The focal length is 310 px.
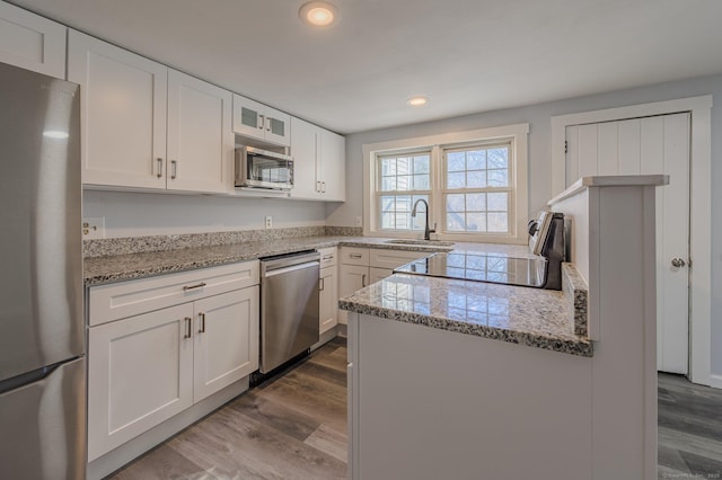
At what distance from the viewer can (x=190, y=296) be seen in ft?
5.62

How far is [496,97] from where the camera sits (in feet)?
8.17

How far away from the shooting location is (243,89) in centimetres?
228

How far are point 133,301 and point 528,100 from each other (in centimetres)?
309

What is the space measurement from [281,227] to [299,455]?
6.94 feet

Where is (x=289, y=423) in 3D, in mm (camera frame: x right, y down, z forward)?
(-412, 1054, 1765)

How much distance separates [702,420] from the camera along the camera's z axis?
5.82 feet

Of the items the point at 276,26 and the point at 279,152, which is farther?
the point at 279,152

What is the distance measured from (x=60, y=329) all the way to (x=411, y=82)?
233 cm

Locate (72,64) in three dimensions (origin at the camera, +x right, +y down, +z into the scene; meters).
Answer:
(-1.40, -0.85, 1.49)

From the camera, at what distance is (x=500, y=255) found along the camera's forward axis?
206cm

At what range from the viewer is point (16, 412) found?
1.01 metres

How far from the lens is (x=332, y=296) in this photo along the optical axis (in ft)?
9.51

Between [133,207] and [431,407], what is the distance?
2158mm

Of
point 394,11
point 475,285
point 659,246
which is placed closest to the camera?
point 475,285

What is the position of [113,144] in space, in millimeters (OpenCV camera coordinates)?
(-1330, -512, 1647)

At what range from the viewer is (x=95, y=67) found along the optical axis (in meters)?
1.58

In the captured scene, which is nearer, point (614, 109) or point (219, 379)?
point (219, 379)

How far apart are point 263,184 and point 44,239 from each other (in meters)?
1.48

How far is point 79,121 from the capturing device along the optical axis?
115cm

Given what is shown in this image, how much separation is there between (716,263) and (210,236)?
146 inches

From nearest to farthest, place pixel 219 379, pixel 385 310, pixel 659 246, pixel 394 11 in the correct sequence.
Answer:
pixel 385 310, pixel 394 11, pixel 219 379, pixel 659 246

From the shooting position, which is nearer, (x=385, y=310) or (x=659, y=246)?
(x=385, y=310)
